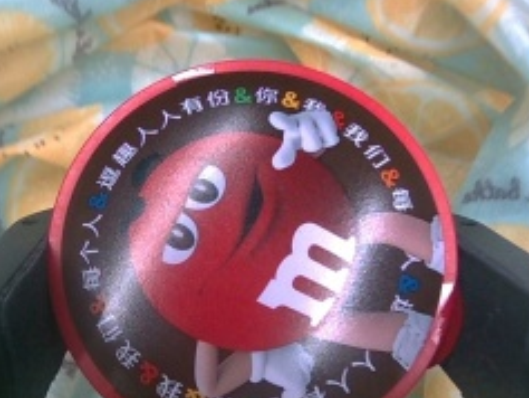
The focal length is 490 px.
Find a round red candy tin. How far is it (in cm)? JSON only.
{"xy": [253, 240], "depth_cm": 8.5}
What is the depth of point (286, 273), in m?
0.084
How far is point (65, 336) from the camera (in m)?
0.086
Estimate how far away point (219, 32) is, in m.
0.181
